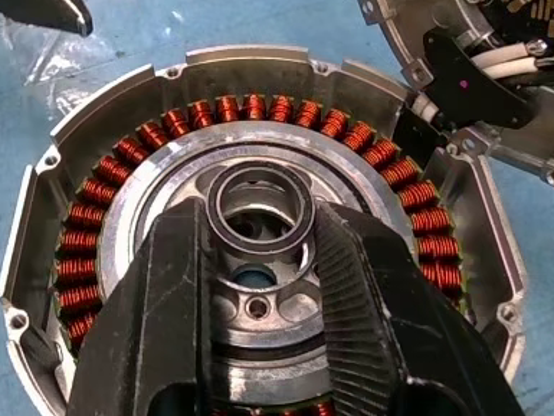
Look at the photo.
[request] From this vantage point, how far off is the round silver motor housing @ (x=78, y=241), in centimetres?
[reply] Its depth is about 10.9 cm.
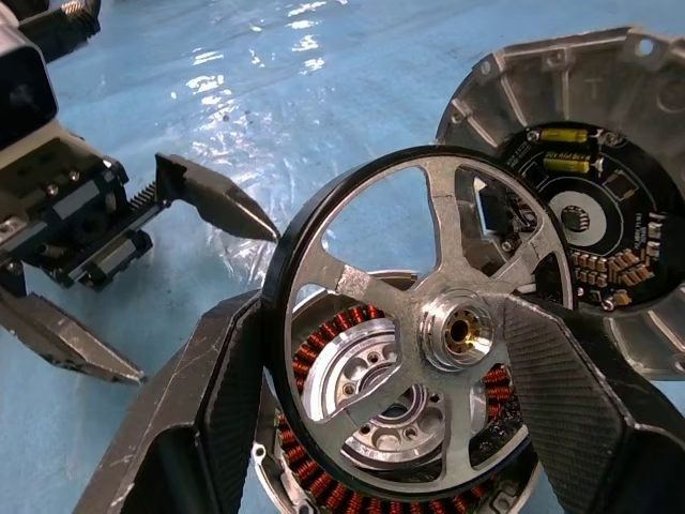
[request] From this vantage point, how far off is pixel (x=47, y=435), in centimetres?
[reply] Its depth is about 18.7 cm.
